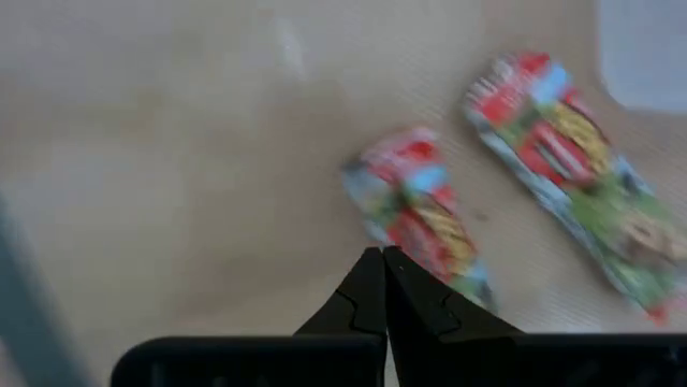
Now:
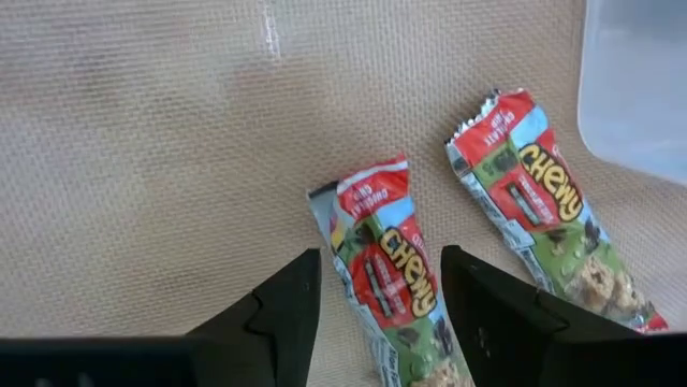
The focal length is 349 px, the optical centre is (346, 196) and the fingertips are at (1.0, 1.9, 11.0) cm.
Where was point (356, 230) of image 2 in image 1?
[391, 199]
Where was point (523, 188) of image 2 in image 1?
[551, 145]
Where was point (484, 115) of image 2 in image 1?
[505, 81]
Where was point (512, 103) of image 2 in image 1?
[532, 67]
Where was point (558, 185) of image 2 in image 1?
[588, 140]
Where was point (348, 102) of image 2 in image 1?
[368, 86]
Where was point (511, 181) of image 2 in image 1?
[538, 139]
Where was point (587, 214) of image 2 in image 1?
[623, 165]
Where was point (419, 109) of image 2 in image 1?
[436, 81]
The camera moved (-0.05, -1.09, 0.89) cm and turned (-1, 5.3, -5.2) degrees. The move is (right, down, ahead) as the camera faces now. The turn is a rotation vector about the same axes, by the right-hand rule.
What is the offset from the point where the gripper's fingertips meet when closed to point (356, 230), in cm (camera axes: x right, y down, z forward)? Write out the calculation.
Match in image 1: (391, 199)
Lens distortion: small
Corrected for the turn = (391, 199) rotated by (1, -5.3, 5.2) degrees = (358, 195)
Parallax in y = 195 − 230 = -35 px
Pixels from centre = 195 − 196 = -1 px
Depth = (focal length × move down − pixels from centre × move ahead) / parallax = (349 × (-1.09) − (-1) × 0.89) / (-35) = (-380.41 − (-0.89)) / (-35) = -379.52 / (-35) = 10.8 cm
Right of the camera = (x − centre x) × depth / focal length = (356 − 346) × 10.8 / 349 = 0.3 cm
Down from the camera = (y − centre y) × depth / focal length = (230 − 196) × 10.8 / 349 = 1.1 cm
From the fingertips = (right, down, depth) − fingertips = (0.3, 1.1, 10.8) − (1.0, 1.9, 11.0) = (-0.7, -0.8, -0.2) cm
Between the fingers? yes
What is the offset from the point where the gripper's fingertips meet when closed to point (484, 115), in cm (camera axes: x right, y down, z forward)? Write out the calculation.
Match in image 1: (505, 81)
Lens distortion: small
Corrected for the turn = (505, 81) rotated by (1, -5.3, 5.2) degrees = (478, 92)
Parallax in y = 92 − 115 = -23 px
Pixels from centre = 92 − 196 = -104 px
Depth = (focal length × move down − pixels from centre × move ahead) / parallax = (349 × (-1.09) − (-104) × 0.89) / (-23) = (-380.41 − (-92.56)) / (-23) = -287.85 / (-23) = 12.5 cm
Right of the camera = (x − centre x) × depth / focal length = (484 − 346) × 12.5 / 349 = 4.9 cm
Down from the camera = (y − centre y) × depth / focal length = (115 − 196) × 12.5 / 349 = -2.9 cm
From the fingertips = (right, down, depth) − fingertips = (4.9, -2.9, 12.5) − (1.0, 1.9, 11.0) = (3.9, -4.8, 1.5) cm
Between the fingers? no
